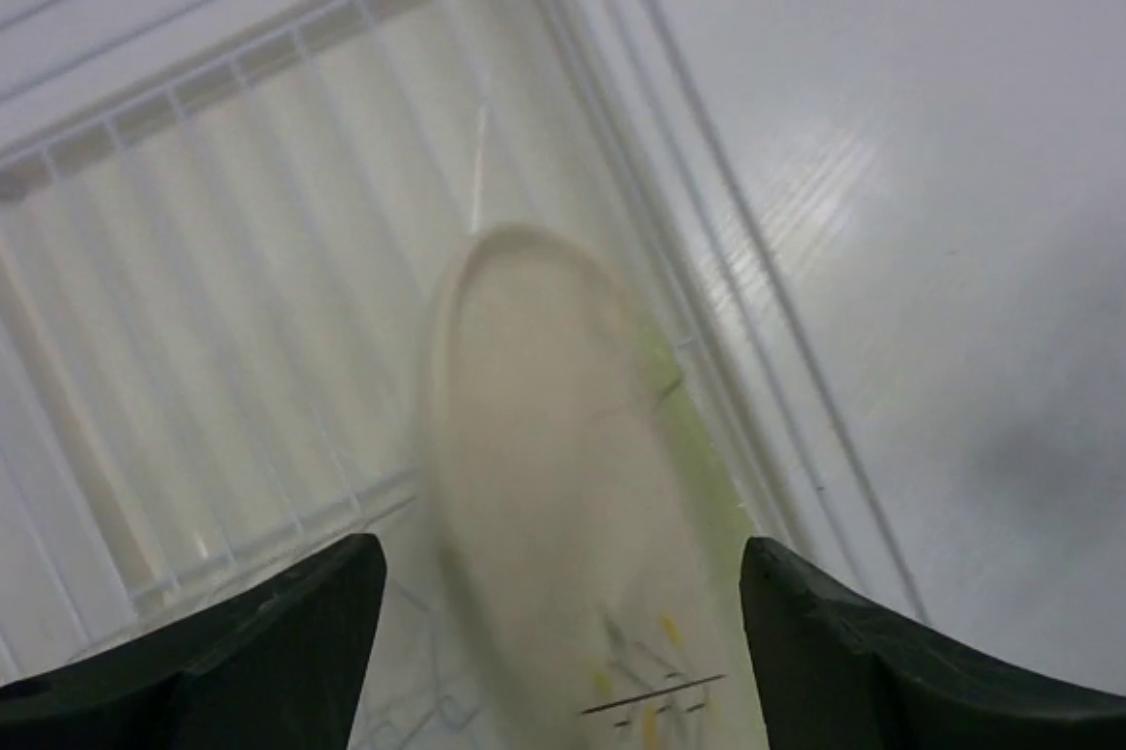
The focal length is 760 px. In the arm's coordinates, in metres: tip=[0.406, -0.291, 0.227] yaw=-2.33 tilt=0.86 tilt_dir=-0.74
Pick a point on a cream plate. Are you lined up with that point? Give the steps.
Cream plate: at (583, 573)
Spot straight below the gripper: (566, 531)
Offset right in the image ~ 0.003 m
Offset up in the image ~ -0.011 m
Image right, in the arm's axes = (cos(yaw), sin(yaw)) = (cos(-2.33), sin(-2.33)) = (-0.688, -0.725)
Image up, in the arm's axes = (-sin(yaw), cos(yaw)) = (0.725, -0.688)
Move = offset right * image right + offset up * image up = 0.003 * (-0.688, -0.725) + (-0.011) * (0.725, -0.688) = (-0.010, 0.005) m
New position = tip + move = (0.406, -0.291) + (-0.010, 0.005) = (0.396, -0.286) m
Distance to move = sqrt((-0.010)**2 + 0.005**2) = 0.011 m
Lined up (within 0.02 m)? 0.011 < 0.02, so yes
